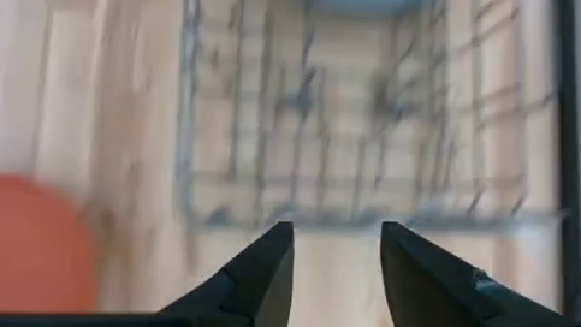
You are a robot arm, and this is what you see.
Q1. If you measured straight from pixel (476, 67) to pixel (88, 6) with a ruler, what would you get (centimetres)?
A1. Going straight from pixel (476, 67) to pixel (88, 6) covers 44.7 centimetres.

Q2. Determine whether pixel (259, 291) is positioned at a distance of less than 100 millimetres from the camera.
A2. yes

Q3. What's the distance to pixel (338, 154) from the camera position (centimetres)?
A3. In camera coordinates, pixel (338, 154) has a depth of 43.3 centimetres.

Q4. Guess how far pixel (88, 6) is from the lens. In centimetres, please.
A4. Pixel (88, 6) is at a depth of 42.6 centimetres.

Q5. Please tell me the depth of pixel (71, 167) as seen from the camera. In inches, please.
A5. Looking through the camera, pixel (71, 167) is about 16.1 inches away.

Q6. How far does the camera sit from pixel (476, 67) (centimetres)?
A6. The depth of pixel (476, 67) is 45.9 centimetres.

